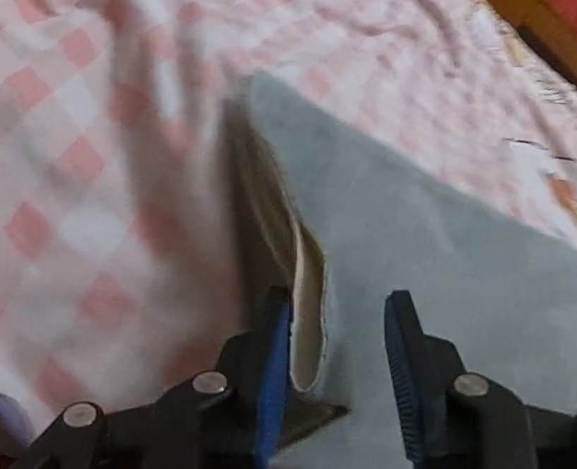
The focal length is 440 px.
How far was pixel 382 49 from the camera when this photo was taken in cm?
39.8

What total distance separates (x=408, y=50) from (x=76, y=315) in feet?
1.392

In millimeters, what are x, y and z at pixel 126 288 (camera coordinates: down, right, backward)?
(19, -56, -141)

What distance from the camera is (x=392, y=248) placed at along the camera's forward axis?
18.7cm

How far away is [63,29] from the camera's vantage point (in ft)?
0.516

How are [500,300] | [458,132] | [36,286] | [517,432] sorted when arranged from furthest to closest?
1. [458,132]
2. [500,300]
3. [36,286]
4. [517,432]

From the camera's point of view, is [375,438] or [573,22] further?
[573,22]

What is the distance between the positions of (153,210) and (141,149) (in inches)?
1.03

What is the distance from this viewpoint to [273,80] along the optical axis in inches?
7.48

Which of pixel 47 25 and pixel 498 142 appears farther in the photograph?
pixel 498 142

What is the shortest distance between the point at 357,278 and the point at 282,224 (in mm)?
42

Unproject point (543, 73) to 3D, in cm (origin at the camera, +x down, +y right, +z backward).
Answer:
(-36.5, 58.8, -82.6)

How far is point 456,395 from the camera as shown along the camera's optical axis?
0.074 m

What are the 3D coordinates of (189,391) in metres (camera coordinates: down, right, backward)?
(0.031, -0.020, -0.080)

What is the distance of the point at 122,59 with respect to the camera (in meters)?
0.170

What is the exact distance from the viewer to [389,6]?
448mm

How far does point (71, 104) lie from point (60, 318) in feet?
0.269

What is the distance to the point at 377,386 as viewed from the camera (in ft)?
0.529

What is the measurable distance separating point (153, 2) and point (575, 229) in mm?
420

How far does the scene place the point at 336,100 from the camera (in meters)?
0.222

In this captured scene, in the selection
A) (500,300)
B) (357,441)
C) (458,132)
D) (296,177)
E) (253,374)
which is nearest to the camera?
(253,374)

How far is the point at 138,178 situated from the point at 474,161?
0.286 metres
